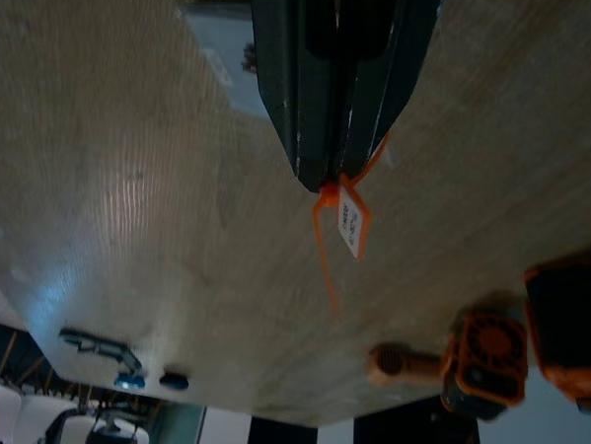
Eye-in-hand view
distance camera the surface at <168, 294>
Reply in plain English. I'd say 0.429 m.
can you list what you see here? gripper, orange tie with a label, wooden table, orange and black tools, small dark objects
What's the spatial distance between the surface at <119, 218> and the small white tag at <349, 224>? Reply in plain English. About 0.273 m, straight-line.
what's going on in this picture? a dark gripper is holding an orange zip tie with a printed label over a wooden table, with some tools lying near the table's far edge.
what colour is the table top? it's a brownish wood colour.
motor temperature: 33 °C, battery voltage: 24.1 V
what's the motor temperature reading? 33 °C
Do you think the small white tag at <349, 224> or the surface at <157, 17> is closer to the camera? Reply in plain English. The closer one is the small white tag at <349, 224>.
